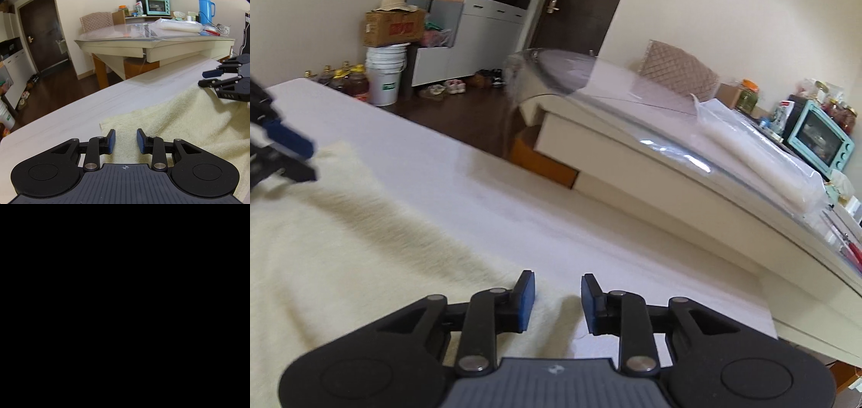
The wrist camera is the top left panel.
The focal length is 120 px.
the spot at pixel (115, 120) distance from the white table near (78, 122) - 2.8 inches
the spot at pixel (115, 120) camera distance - 7.8 inches
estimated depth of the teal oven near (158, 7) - 49.2 inches
